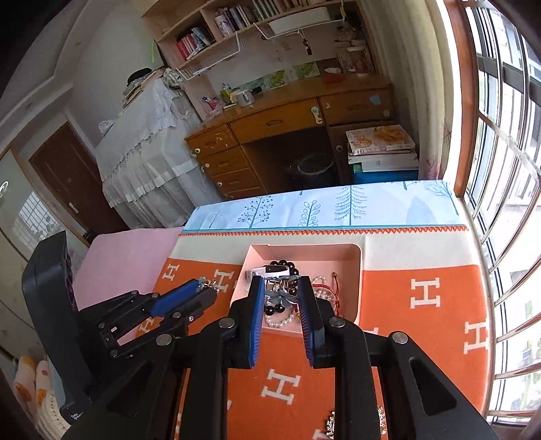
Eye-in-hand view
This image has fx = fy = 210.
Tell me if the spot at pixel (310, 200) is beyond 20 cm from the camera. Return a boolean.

True

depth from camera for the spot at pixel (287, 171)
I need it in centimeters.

134.2 cm

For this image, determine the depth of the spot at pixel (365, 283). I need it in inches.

10.9 in

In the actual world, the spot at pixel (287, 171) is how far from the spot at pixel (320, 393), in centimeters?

129.4 cm

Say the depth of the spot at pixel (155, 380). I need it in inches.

1.7 in

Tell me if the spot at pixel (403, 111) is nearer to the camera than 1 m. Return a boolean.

True

